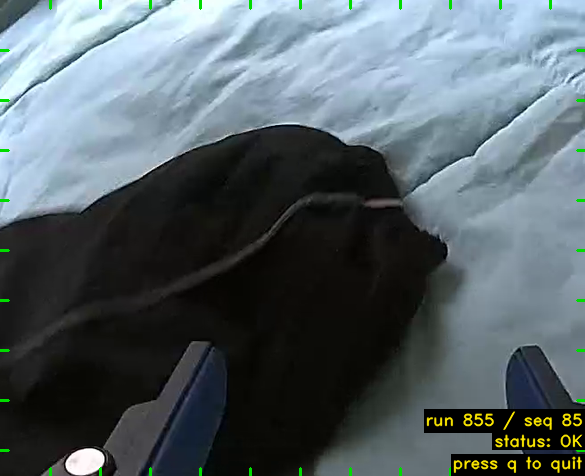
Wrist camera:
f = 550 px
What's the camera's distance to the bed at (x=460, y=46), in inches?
9.3 inches, roughly.

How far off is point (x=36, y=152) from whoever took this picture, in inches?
Approximately 15.5 inches.

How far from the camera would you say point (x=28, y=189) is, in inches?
About 14.2 inches from the camera.

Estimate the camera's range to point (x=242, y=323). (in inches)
Point (x=242, y=323) sits about 7.5 inches away.

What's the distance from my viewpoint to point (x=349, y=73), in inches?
It's 10.1 inches away.

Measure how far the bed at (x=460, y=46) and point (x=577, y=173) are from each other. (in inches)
Estimated: 3.4 inches.

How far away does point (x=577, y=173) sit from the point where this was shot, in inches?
7.3 inches, roughly.

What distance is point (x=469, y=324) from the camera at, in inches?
Somewhere near 7.1 inches.

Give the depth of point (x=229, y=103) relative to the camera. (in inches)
The camera is 11.4 inches from point (x=229, y=103).

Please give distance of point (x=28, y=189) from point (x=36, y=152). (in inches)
roughly 1.9 inches

